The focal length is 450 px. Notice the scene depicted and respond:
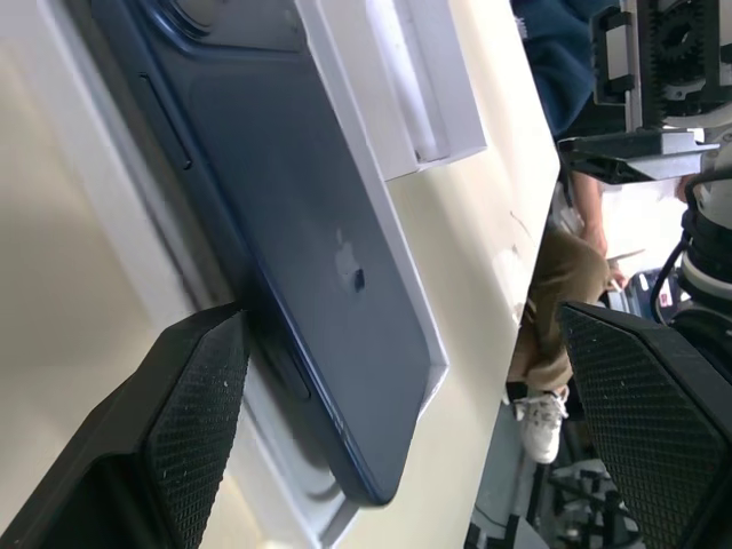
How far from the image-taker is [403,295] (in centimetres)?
16.2

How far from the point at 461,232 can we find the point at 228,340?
0.680 ft

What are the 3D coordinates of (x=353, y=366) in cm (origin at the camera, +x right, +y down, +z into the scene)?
(-0.3, 2.2, 11.5)

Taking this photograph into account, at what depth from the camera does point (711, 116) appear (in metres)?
0.160

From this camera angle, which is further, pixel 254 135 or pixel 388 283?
pixel 388 283

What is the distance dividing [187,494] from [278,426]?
39 mm

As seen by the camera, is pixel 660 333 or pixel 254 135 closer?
pixel 660 333

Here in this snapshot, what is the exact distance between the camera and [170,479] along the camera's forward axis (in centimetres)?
6.2

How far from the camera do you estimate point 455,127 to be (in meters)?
0.245

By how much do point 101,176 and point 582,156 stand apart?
0.439 feet

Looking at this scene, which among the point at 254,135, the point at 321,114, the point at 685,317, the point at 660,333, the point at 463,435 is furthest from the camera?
the point at 685,317

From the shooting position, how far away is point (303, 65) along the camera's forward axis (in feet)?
0.444

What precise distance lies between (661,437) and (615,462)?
0.015 meters

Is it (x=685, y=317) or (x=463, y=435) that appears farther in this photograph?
(x=685, y=317)

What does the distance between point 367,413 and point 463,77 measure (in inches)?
7.55

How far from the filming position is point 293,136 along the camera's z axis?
0.389 feet

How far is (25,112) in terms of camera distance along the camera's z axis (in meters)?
0.085

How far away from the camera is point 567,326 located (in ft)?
0.316

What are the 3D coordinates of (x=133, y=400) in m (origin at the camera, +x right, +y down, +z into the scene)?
(-0.033, 0.017, 0.062)

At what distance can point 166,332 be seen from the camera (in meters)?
0.078

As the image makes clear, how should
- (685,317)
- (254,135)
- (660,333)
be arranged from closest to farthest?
1. (660,333)
2. (254,135)
3. (685,317)

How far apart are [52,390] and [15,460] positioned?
1.2 centimetres

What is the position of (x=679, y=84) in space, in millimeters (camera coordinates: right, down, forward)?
(112, -70, 159)
